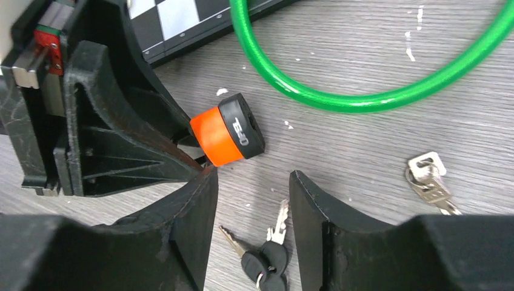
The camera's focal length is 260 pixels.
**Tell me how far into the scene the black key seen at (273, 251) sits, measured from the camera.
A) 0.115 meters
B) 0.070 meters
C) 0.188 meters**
C

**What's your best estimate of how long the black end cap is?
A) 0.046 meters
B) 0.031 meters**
A

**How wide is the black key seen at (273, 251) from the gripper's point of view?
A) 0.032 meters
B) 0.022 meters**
B

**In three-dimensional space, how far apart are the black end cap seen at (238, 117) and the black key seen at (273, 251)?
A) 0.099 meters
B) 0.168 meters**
A

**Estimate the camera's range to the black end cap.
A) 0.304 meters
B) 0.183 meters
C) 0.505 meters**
B

